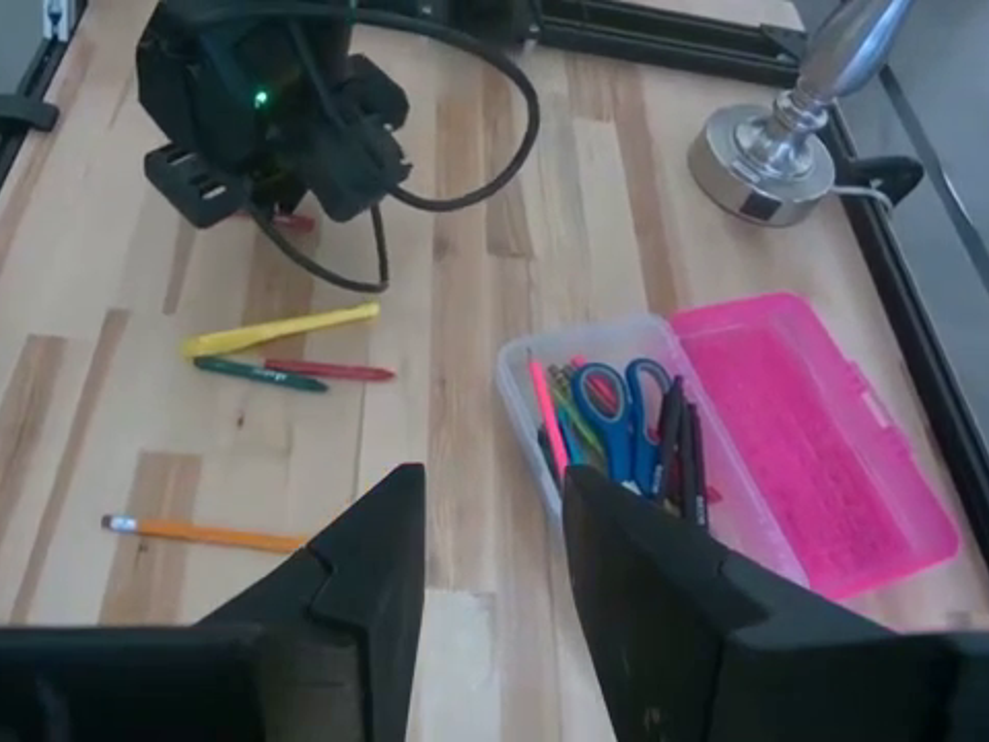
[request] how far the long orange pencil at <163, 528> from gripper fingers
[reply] Approximately 33.0 cm.
